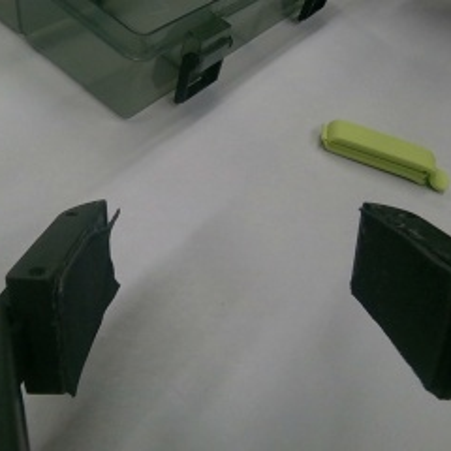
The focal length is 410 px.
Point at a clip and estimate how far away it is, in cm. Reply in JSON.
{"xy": [384, 156], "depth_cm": 18.8}
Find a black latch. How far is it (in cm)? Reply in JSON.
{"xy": [198, 72], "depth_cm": 16.7}
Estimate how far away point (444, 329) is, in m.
0.07
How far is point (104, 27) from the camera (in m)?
0.14
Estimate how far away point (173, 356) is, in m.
0.13
